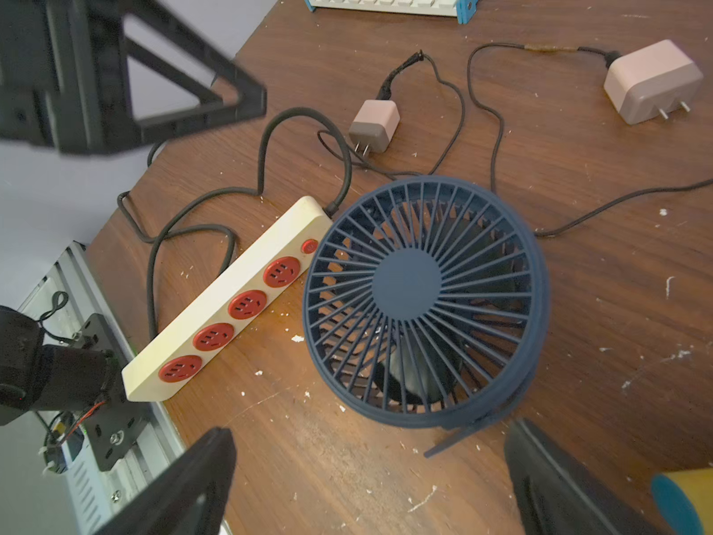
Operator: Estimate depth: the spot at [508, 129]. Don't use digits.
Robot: Twenty-seven centimetres.
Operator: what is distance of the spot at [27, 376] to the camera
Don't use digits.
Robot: Twenty-seven centimetres.
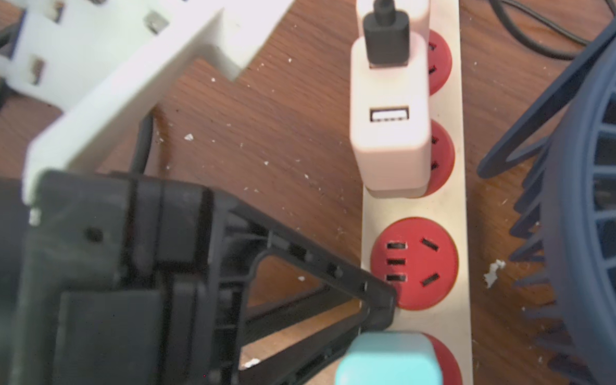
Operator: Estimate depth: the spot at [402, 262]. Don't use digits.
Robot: Fourteen centimetres.
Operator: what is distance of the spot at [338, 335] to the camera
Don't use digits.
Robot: Eleven centimetres.
